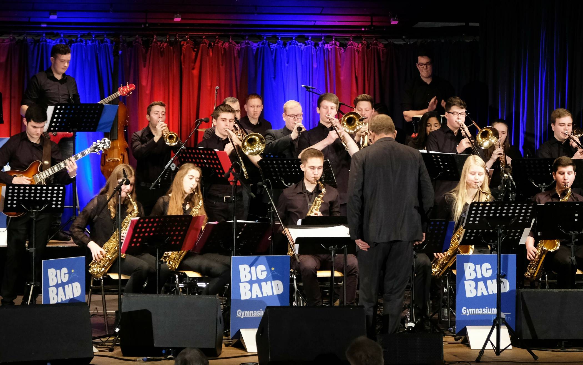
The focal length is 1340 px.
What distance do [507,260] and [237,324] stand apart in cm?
232

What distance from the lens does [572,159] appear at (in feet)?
45.0

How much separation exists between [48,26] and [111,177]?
6.03 meters

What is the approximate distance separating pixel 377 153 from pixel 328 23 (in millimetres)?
8869

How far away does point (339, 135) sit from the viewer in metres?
13.7

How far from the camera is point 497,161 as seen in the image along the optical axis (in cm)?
1489

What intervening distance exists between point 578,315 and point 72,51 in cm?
968

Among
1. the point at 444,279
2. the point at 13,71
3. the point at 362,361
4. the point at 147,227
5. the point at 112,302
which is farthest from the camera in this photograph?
the point at 13,71

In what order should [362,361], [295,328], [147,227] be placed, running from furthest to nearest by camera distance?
[147,227] > [295,328] > [362,361]

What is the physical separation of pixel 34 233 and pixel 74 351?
3.61m

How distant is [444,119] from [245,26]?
3.39 meters

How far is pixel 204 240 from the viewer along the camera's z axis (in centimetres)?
1170

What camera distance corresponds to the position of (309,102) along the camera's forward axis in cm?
1884

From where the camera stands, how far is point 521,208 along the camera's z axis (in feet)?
34.1

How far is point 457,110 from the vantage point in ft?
48.7

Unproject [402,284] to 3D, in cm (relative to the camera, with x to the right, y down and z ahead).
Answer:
(81, 74, 976)

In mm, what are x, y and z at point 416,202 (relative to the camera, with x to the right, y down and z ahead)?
(907, 143, 9766)

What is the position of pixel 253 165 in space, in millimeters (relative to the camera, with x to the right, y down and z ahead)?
(-405, -180, 14266)

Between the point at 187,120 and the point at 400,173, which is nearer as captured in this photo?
the point at 400,173

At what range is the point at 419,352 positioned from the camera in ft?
27.0

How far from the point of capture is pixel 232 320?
34.8 feet

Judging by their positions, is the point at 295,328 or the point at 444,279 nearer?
the point at 295,328

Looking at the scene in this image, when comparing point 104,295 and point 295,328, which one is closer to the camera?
point 295,328
